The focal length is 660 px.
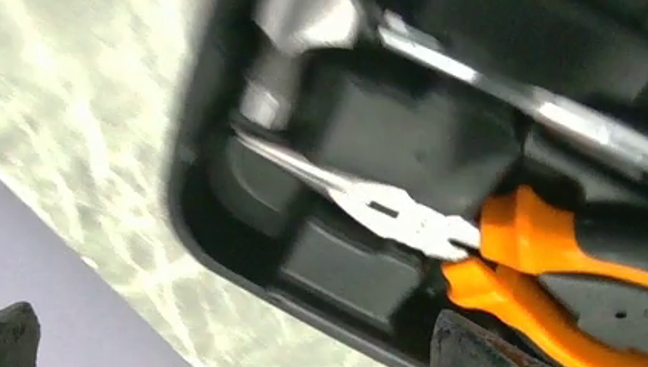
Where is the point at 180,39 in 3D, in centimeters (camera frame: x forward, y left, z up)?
(20.1, 4.4, 4.3)

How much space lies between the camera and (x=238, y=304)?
0.259 meters

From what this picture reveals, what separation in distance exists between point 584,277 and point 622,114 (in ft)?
0.169

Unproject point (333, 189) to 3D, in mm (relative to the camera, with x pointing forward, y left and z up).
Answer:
(190, -2, -2)

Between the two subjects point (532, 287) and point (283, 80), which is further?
point (532, 287)

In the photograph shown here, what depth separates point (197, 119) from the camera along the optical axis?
0.607ft

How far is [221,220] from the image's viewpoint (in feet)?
0.686

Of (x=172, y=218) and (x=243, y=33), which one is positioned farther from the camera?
(x=172, y=218)

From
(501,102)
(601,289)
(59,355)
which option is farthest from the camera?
(59,355)

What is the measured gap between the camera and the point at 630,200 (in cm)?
17.8

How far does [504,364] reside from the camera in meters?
0.109

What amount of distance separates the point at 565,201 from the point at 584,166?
0.013m

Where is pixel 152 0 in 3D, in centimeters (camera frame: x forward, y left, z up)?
(19.5, 5.1, 5.3)

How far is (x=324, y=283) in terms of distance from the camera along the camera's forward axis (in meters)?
0.212

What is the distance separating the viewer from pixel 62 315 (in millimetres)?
280

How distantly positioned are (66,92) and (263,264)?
8.8 centimetres

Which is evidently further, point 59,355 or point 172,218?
point 59,355

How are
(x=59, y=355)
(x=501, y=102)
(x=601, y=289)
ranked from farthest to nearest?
1. (x=59, y=355)
2. (x=601, y=289)
3. (x=501, y=102)

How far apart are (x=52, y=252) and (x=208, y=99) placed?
0.143 meters

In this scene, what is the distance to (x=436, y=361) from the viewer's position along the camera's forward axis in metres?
0.145

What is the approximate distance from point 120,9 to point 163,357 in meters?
0.173

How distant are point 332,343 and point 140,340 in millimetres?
97

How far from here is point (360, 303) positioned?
8.35 inches
